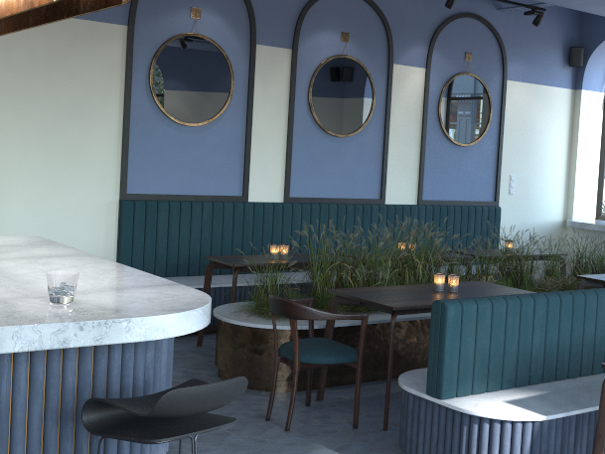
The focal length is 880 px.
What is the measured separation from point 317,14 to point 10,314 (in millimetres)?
6588

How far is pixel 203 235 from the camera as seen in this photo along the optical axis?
328 inches

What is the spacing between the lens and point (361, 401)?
19.7ft

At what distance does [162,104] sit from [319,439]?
12.9ft

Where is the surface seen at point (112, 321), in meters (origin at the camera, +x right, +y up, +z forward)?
(-0.60, -0.30, 2.84)

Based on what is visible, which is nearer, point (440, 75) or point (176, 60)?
point (176, 60)

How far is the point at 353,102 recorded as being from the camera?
9213mm

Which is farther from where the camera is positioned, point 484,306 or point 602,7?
point 602,7

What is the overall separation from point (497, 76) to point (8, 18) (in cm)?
687

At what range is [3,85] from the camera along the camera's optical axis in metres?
7.27

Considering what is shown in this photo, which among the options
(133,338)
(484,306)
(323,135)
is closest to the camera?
(133,338)

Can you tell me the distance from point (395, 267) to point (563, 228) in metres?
5.14

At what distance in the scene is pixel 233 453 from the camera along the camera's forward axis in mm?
4888

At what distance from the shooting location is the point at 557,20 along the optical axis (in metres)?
10.9

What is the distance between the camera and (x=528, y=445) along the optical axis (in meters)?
4.27

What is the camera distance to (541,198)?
11.0 metres

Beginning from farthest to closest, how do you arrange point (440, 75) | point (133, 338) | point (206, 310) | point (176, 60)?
point (440, 75), point (176, 60), point (206, 310), point (133, 338)

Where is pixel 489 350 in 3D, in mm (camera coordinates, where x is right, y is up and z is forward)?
(987, -650, 4624)

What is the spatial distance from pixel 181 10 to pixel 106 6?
4.58m

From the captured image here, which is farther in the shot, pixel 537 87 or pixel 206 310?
pixel 537 87

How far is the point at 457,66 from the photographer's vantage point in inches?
394

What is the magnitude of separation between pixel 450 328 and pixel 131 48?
455 centimetres

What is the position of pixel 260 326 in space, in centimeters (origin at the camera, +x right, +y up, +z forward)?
(-28, -68, 607)
